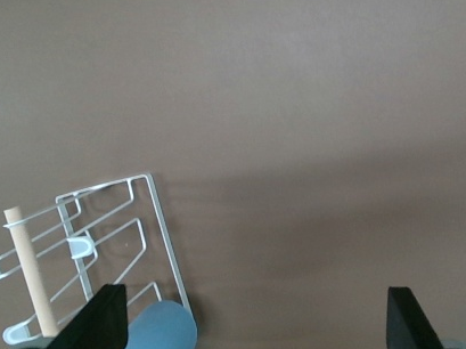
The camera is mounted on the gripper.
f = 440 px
For the light wooden dowel, what's the left/right correction for the gripper? A rough figure will do. -> 24 cm left.
what is distance of the light-blue cup to the camera
A rough figure will do. -> 49 cm.
Q: in the gripper's frame, how should the end effector translate to align with the light-blue cup? A rough figure will do. -> 13 cm left / 19 cm down.
Let me know the depth of the light wooden dowel. A rough figure will do. -> 41 cm.
